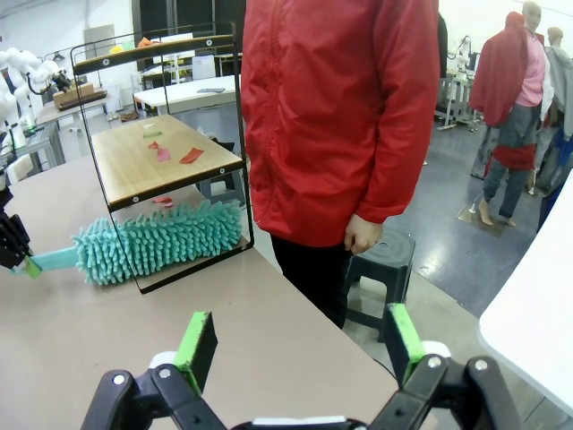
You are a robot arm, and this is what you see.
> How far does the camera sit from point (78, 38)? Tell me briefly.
Roughly 14.2 feet.
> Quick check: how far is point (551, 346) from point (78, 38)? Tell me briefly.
Straight line: 22.5 feet.
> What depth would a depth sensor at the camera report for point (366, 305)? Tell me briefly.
4.9 feet.
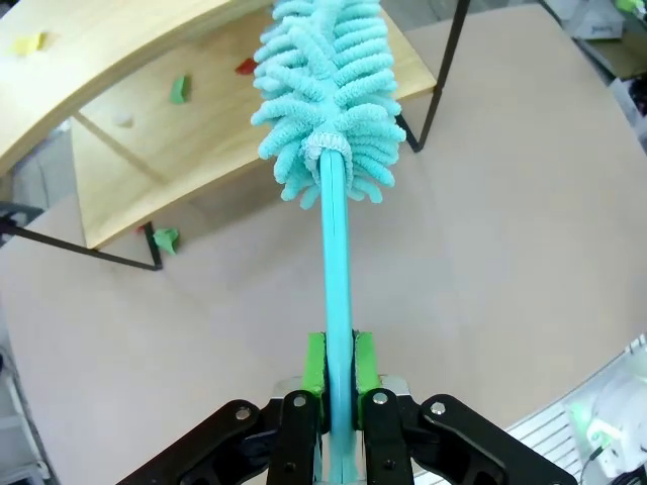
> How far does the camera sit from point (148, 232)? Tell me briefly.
Roughly 1.6 feet.
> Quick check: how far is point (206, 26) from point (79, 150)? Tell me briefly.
Straight line: 1.0 feet.
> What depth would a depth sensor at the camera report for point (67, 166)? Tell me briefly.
5.3 feet.
